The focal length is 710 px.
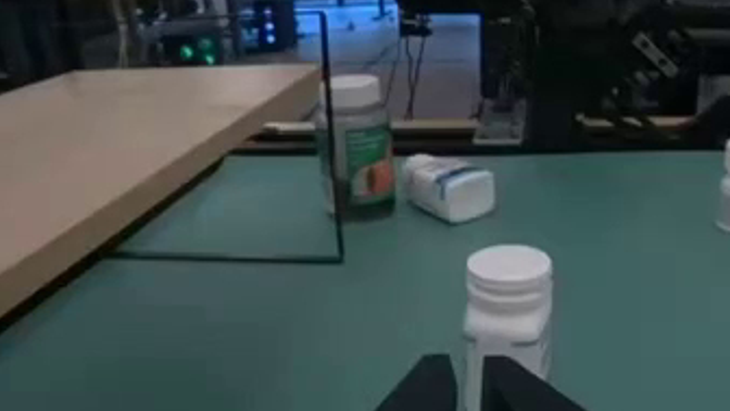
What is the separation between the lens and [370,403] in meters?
0.368

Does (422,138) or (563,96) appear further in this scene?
(422,138)

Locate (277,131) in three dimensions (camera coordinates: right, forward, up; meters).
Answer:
(-0.102, 0.849, 0.085)

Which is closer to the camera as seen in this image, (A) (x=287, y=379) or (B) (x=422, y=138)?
(A) (x=287, y=379)

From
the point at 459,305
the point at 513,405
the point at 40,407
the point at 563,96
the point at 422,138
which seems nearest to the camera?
the point at 513,405

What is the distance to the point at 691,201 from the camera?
0.581 metres

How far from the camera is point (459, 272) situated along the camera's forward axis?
503 mm

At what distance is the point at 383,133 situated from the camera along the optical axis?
0.594 m

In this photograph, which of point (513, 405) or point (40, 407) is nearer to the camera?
point (513, 405)

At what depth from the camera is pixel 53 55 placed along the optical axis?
4.507 metres

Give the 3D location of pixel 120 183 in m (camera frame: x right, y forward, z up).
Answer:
(-0.092, 0.273, 0.008)

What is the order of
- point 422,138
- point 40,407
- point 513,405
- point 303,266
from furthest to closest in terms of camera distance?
point 422,138 → point 303,266 → point 40,407 → point 513,405

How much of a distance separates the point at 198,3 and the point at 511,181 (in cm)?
458.2

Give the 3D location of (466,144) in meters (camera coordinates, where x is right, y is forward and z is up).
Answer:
(0.106, 0.741, 0.062)

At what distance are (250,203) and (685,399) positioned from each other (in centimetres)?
43.8

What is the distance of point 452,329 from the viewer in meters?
0.430

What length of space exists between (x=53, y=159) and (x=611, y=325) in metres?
0.316

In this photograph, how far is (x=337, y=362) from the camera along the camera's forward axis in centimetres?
40.8

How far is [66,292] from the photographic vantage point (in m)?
0.535

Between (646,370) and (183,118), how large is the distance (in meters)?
0.280

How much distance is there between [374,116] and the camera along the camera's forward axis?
583 mm

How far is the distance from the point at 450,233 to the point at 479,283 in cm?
25.3

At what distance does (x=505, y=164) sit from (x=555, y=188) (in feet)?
0.280
